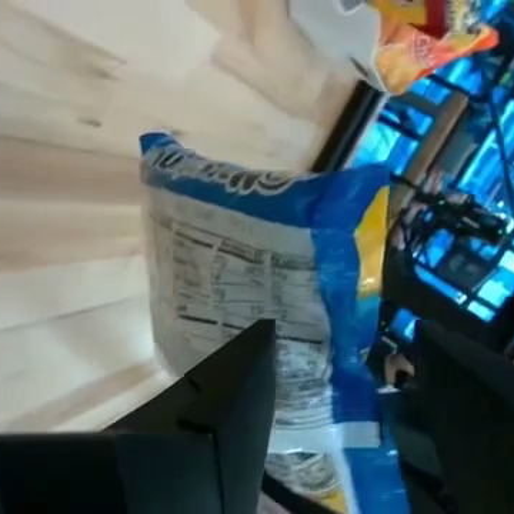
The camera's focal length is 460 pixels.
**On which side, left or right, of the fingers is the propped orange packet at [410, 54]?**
right

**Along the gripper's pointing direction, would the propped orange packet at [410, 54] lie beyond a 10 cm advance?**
yes

